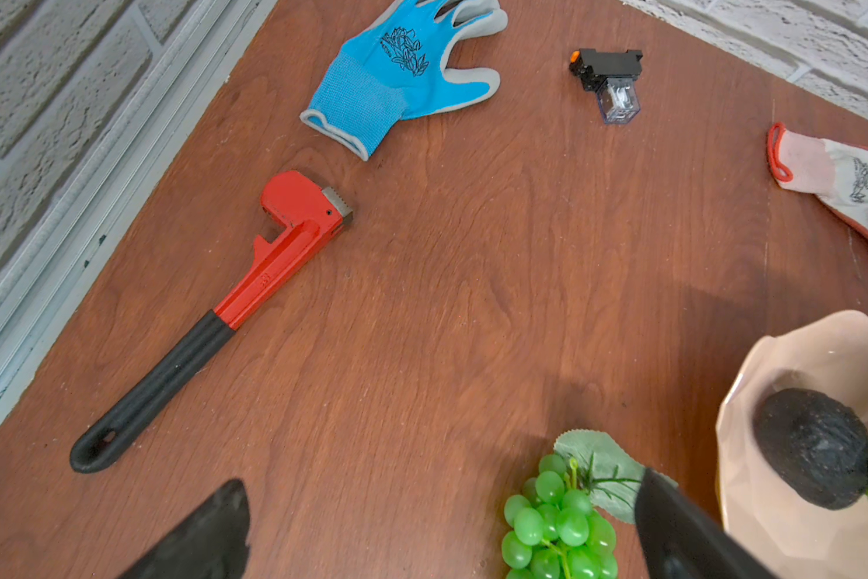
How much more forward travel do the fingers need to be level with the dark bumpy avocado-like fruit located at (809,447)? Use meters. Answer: The approach depth from the fingertips to the dark bumpy avocado-like fruit located at (809,447) is about 0.127m.
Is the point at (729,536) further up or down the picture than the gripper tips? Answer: In the picture, the point at (729,536) appears further down.
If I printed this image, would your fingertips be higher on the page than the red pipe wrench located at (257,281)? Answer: No.
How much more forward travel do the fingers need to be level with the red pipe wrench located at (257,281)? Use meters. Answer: The approach depth from the fingertips to the red pipe wrench located at (257,281) is about 0.182m.
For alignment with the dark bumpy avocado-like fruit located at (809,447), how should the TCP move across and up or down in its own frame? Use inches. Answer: To center the dark bumpy avocado-like fruit located at (809,447) on the tool axis, the gripper moves 9.9in to the right and 5.5in down.
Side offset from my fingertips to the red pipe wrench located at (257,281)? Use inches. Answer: Lining my fingers up with the red pipe wrench located at (257,281) takes a sideways move of 5.3in to the left.
